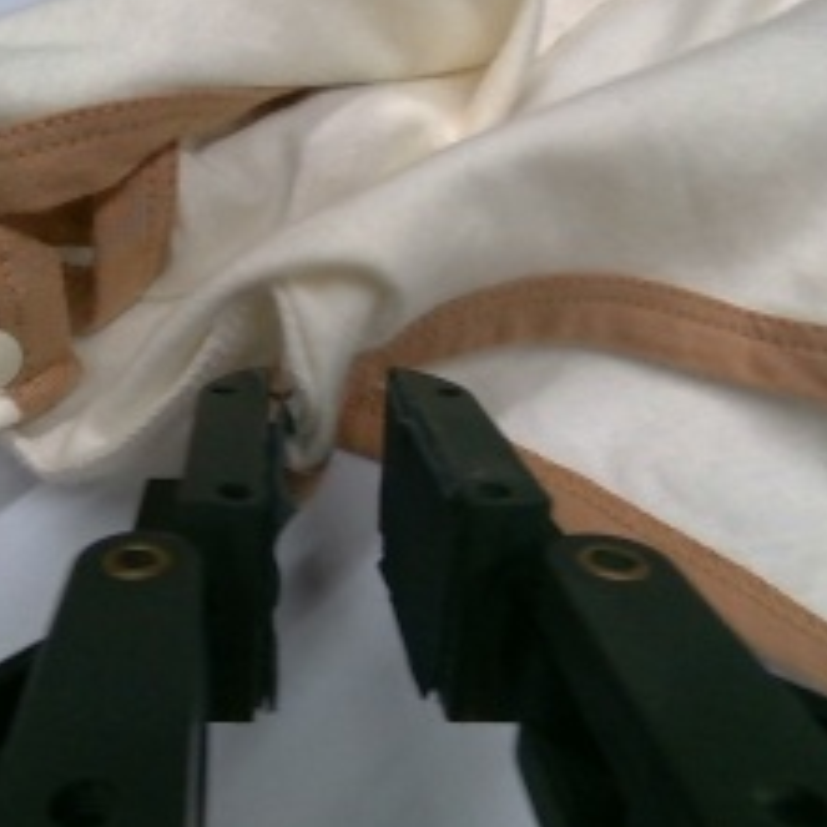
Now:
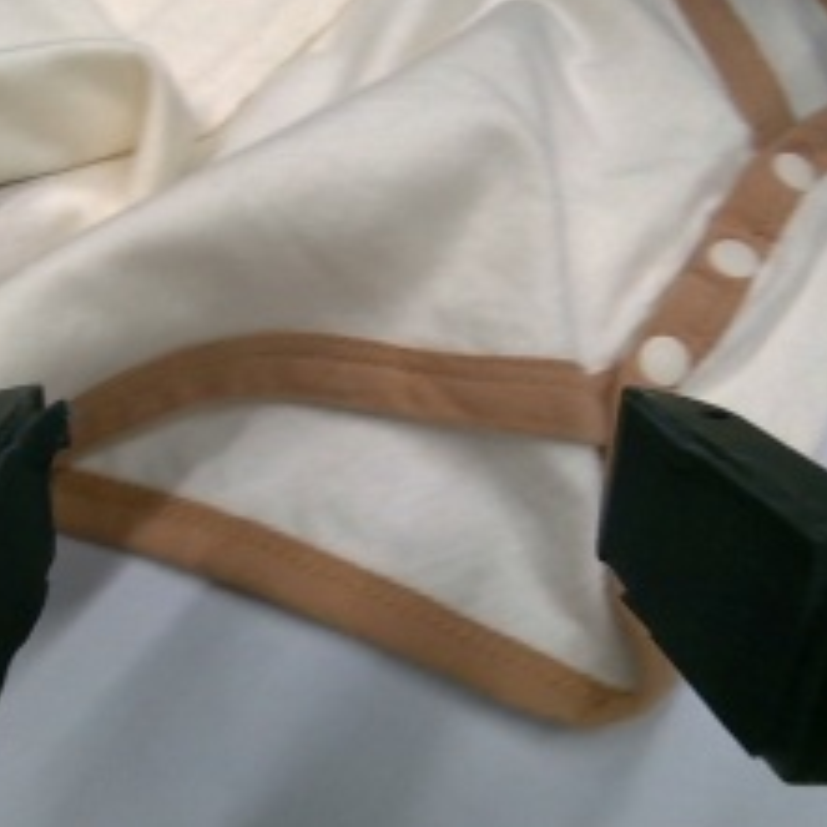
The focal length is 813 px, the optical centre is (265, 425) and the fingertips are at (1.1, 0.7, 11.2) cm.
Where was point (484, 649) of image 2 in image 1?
[823, 642]
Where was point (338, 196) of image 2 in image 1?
[741, 133]
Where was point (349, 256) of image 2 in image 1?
[729, 202]
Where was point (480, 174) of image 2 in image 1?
out of view
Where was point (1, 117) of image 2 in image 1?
[365, 11]
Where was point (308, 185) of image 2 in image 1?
[716, 115]
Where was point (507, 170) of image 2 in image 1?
out of view
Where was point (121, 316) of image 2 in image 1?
[506, 228]
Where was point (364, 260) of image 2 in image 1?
[741, 209]
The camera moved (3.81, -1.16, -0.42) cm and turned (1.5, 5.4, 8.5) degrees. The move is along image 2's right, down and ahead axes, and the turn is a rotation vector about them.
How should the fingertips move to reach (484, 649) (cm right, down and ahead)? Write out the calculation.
Match in image 1: (823, 642)
Lens distortion: small
Corrected for the turn = (823, 642) rotated by (-1.5, -5.4, -8.5) degrees = (745, 576)
Parallax in x = 745 - 484 = 261 px
Pixels from centre = 745 - 265 = 480 px
Depth = (focal length * move right - pixels from centre * move ahead) / parallax = (813 * 3.81 - 480 * (-0.42)) / 261 = (3097.53 - (-201.6)) / 261 = 3299.13 / 261 = 12.6 cm
Right of the camera = (x - centre x) * depth / focal length = (484 - 265) * 12.6 / 813 = 3.4 cm
Down from the camera = (y - centre y) * depth / focal length = (649 - 425) * 12.6 / 813 = 3.5 cm
Offset = (right, down, depth) - fingertips = (3.4, 3.5, 12.6) - (1.1, 0.7, 11.2) = (2.3, 2.8, 1.4) cm
Would the fingertips close on that exact spot? no
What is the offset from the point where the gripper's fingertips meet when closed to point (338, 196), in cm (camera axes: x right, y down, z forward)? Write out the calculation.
Match in image 1: (741, 133)
Lens distortion: small
Corrected for the turn = (741, 133) rotated by (-1.5, -5.4, -8.5) degrees = (596, 112)
Parallax in x = 596 - 338 = 258 px
Pixels from centre = 596 - 265 = 331 px
Depth = (focal length * move right - pixels from centre * move ahead) / parallax = (813 * 3.81 - 331 * (-0.42)) / 258 = (3097.53 - (-139.02)) / 258 = 3236.55 / 258 = 12.5 cm
Right of the camera = (x - centre x) * depth / focal length = (338 - 265) * 12.5 / 813 = 1.1 cm
Down from the camera = (y - centre y) * depth / focal length = (196 - 425) * 12.5 / 813 = -3.5 cm
Offset = (right, down, depth) - fingertips = (1.1, -3.5, 12.5) - (1.1, 0.7, 11.2) = (0.0, -4.2, 1.3) cm
Would the fingertips close on that exact spot? no
